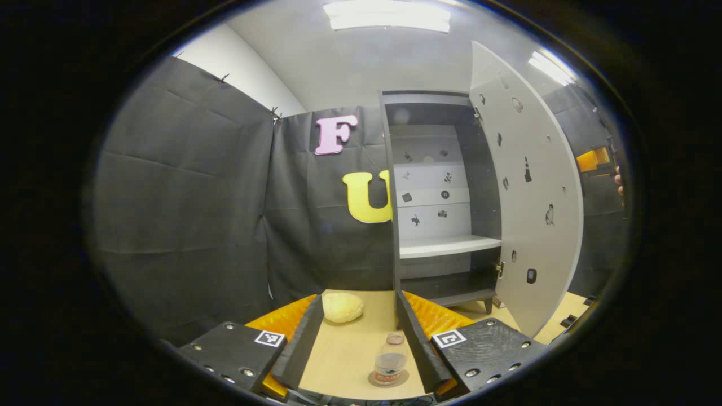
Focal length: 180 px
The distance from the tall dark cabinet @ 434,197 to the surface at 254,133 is 108.5cm.
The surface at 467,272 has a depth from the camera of 62.9cm.
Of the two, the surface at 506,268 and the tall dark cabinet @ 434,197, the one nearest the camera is the surface at 506,268.
